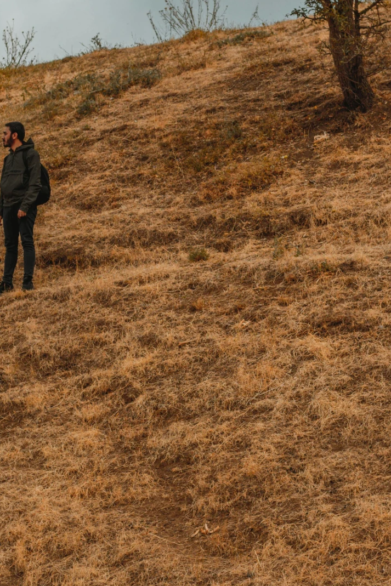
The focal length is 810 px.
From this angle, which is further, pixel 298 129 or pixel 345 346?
pixel 298 129

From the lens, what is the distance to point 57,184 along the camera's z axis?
526 inches

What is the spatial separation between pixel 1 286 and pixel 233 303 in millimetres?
3262

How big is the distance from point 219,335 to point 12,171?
12.2 feet

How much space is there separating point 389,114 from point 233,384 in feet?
21.9

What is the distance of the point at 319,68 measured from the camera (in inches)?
595

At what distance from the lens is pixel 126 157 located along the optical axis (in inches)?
536

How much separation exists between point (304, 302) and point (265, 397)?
1.49m

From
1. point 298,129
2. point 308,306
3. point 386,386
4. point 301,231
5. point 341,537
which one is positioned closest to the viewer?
point 341,537

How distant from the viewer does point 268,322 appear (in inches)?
312

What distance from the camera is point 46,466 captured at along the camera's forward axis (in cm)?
674

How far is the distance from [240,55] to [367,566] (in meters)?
14.5

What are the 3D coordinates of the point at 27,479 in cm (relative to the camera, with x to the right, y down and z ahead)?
(-128, 140, 661)

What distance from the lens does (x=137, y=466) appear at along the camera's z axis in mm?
6518

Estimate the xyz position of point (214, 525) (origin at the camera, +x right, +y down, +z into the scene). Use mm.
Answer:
(135, 1525, 5720)

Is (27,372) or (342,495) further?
(27,372)

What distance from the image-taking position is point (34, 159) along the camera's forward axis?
9.91 metres

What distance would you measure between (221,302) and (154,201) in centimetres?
367

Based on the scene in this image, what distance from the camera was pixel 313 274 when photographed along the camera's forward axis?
849 cm

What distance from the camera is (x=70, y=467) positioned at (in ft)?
21.8

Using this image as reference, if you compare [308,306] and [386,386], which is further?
[308,306]

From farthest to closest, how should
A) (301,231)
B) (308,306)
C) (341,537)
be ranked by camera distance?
1. (301,231)
2. (308,306)
3. (341,537)

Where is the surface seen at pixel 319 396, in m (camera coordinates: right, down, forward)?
(0.99, 0.81, 6.58)
